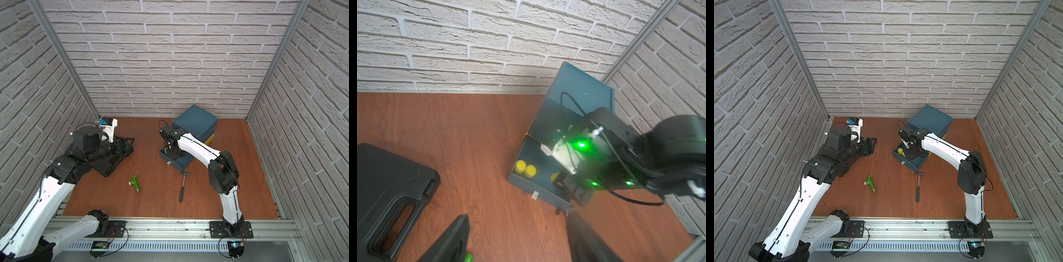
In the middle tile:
Distance from the fingertips to the black case located at (370, 193): 14 inches.
